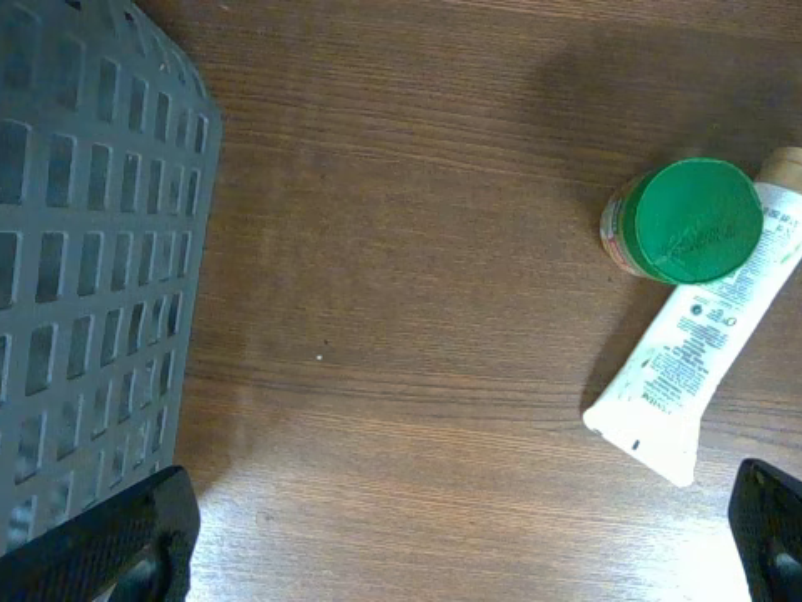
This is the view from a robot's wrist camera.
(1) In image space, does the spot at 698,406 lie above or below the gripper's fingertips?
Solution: Above.
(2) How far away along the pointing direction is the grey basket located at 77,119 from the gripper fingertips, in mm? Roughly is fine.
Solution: 142 mm.
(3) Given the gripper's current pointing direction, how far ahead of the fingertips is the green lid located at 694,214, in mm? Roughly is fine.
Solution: 197 mm.
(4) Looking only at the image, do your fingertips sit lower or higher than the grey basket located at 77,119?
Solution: Lower.
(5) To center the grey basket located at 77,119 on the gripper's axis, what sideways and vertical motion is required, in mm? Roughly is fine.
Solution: 148 mm left, then 45 mm up.
